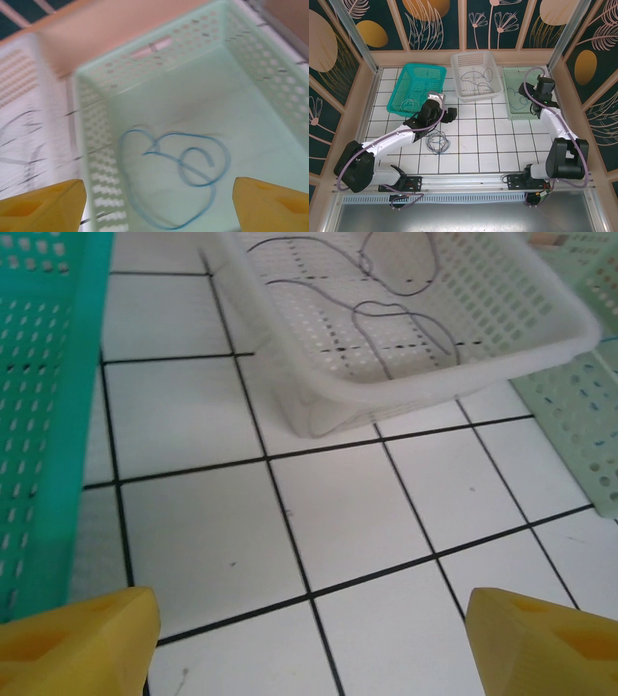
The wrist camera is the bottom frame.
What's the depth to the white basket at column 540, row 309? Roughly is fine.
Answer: 12 inches
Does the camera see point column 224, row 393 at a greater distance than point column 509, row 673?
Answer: Yes
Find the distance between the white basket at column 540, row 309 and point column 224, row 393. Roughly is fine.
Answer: 11 inches
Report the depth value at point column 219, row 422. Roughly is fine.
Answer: 11 inches
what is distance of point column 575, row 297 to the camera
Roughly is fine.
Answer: 12 inches
